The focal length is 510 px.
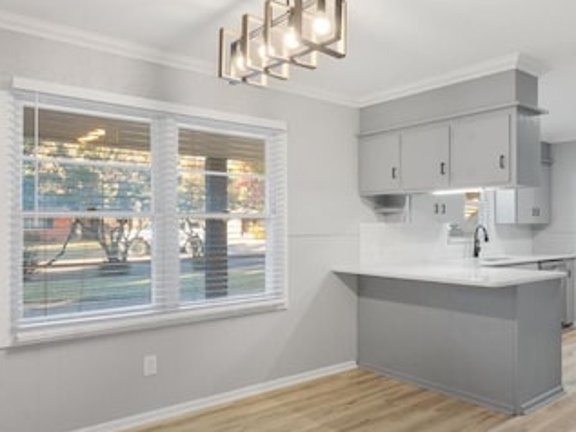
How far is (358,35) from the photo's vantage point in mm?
3226

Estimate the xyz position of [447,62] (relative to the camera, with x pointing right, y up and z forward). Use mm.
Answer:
(1158, 1105, 3571)

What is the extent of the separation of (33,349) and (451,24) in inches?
122

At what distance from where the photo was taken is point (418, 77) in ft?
13.0

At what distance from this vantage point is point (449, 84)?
12.6 ft

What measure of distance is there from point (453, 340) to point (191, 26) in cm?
276

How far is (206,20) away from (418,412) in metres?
2.85

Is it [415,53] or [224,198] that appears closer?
[415,53]

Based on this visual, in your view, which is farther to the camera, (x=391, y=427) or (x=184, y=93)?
(x=184, y=93)

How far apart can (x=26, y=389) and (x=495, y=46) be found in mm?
3529

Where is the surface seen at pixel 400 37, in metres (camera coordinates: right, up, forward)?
(0.72, 1.12, 3.18)

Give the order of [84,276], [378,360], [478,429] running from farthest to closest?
[378,360] > [84,276] > [478,429]

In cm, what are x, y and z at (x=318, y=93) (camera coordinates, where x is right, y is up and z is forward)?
(30, 105, 449)

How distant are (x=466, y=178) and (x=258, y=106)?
1720mm

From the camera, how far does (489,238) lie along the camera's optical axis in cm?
604

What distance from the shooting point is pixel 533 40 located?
3028mm

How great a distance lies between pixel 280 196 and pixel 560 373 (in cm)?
262

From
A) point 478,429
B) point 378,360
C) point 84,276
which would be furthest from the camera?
point 378,360

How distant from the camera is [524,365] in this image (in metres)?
3.23

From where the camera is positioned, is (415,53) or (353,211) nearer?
(415,53)

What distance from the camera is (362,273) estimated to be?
4.22 metres

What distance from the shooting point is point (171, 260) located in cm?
384

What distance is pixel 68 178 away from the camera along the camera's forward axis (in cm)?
354
